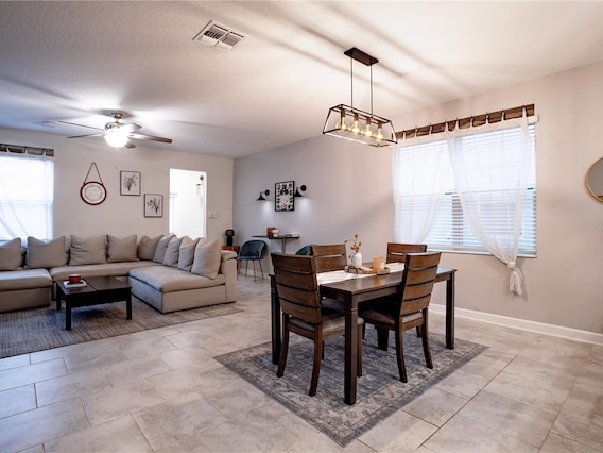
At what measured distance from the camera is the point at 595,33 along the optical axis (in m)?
2.76

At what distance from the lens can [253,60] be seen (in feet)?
10.1

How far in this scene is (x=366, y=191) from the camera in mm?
5058

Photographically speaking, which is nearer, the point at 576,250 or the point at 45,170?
the point at 576,250

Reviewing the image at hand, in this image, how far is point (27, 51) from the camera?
2.84 meters

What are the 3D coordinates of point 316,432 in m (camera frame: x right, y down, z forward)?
(0.08, 1.12, 1.86)

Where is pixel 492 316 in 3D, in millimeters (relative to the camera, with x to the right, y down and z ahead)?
(2154, 1017, 3917)

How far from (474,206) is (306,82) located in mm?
2343

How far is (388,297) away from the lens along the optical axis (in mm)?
3074

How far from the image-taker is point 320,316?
2.24m

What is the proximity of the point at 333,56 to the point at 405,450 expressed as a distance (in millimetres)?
2953

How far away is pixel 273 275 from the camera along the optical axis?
8.83 ft

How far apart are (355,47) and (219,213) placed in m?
5.36

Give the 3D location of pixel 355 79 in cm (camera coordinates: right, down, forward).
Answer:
(55, -152, 353)

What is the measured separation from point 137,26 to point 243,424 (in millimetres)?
2839

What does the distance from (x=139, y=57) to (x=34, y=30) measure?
2.45 ft

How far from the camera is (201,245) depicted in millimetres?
4800

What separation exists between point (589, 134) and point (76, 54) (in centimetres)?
474

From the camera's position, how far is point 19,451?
165cm

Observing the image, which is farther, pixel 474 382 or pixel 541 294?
pixel 541 294

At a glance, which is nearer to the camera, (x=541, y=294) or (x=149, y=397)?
(x=149, y=397)

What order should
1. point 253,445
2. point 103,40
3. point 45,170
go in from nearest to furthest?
point 253,445 < point 103,40 < point 45,170

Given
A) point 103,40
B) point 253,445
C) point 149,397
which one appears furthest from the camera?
point 103,40
